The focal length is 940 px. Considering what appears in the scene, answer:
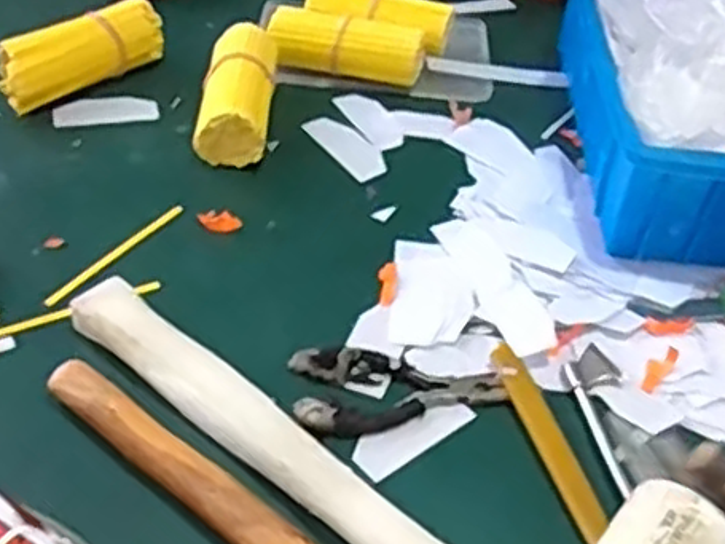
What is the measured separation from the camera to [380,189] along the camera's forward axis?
0.62 metres

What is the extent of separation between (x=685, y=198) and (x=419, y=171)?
0.17 m

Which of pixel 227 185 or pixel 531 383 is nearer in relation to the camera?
pixel 531 383

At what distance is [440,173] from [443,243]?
0.07m

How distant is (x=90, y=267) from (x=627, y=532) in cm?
32.4

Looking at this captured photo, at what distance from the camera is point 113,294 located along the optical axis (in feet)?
1.62

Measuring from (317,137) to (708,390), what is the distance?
0.984 ft

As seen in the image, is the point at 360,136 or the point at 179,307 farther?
the point at 360,136

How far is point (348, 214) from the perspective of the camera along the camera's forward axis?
59.6 centimetres

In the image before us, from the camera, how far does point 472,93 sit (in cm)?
71.1

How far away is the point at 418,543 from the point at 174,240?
0.25 meters

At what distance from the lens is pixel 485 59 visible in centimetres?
74.3

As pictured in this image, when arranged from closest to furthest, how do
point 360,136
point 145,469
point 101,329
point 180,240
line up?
point 145,469
point 101,329
point 180,240
point 360,136

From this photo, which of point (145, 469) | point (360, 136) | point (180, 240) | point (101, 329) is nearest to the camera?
point (145, 469)

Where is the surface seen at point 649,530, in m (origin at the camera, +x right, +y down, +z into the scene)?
(0.117, 0.105, 0.384)

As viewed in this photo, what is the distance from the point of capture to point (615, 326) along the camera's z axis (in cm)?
53.3

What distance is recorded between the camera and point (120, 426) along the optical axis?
1.440 ft

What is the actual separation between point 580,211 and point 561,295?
9.0 centimetres

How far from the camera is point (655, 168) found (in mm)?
542

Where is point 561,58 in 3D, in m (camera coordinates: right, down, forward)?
(0.152, -0.163, 0.729)

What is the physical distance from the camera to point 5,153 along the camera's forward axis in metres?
0.61

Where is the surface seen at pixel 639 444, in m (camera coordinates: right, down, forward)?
(0.141, 0.088, 0.483)

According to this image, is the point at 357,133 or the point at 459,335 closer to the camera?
the point at 459,335
